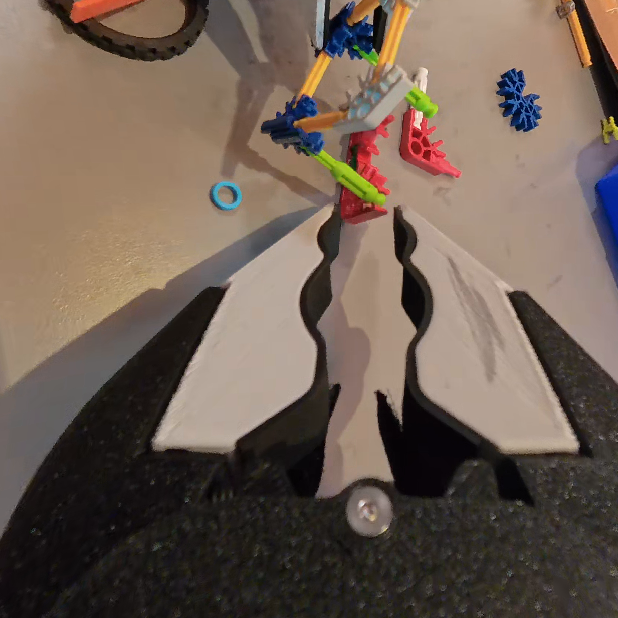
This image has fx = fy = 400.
How far into the scene is the blue snowflake connector near x=519, y=98, counting from the camera? Round it. Don't use digits.
Answer: Eight inches.
What's the depth to the spot at x=479, y=92? Round it. Don't use digits.
Answer: Eight inches.
how far is the spot at x=379, y=87 from the blue snowflake connector near x=519, y=98 in real life
Round it. Don't use digits.
Answer: Seven inches.
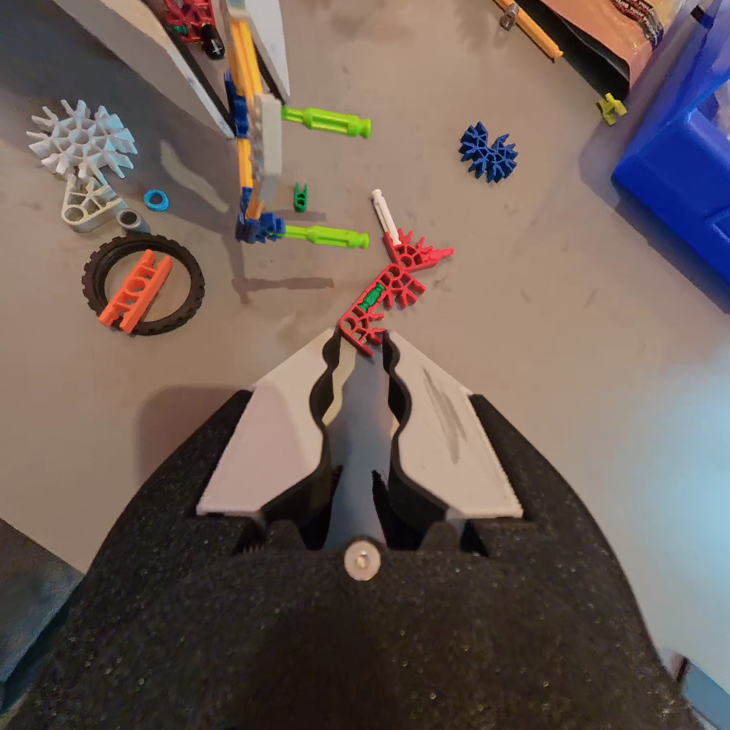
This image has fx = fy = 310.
How far into the scene is the white connector near x=81, y=138, counting from the camera? Round it. Don't use digits.
Answer: Five inches.
What's the depth to the loose blue connector near x=487, y=152? Round it. Don't use digits.
Answer: Seven inches.
how far is the white connector near x=81, y=138 from the loose blue connector near x=487, y=152 in real life
Round it. Don't use digits.
Answer: Eight inches.
